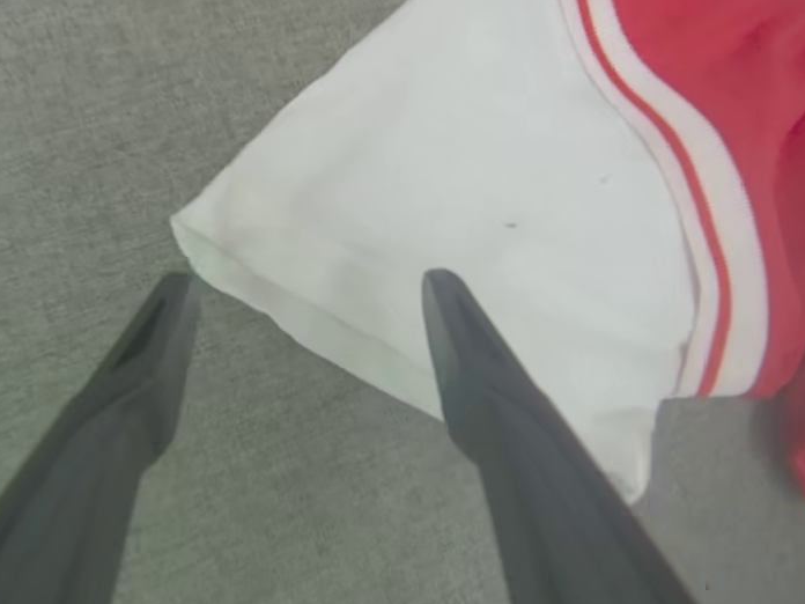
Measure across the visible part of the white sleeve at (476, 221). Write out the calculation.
Actual size: about 12.8 cm
Opposite edges: (332, 68), (655, 412)
Apparent size = sqrt((655 - 332)^2 + (412 - 68)^2) = 472 px
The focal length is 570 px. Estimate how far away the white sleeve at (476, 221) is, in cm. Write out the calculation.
Depth = focal length * actual size / apparent size = 570 * 12.8 / 472 = 15.5 cm
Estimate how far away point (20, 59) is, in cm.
12.5
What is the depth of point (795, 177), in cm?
15.4
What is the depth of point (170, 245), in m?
0.13
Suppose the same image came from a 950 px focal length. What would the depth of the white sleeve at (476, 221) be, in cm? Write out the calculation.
Depth = focal length * actual size / apparent size = 950 * 12.8 / 472 = 25.8 cm
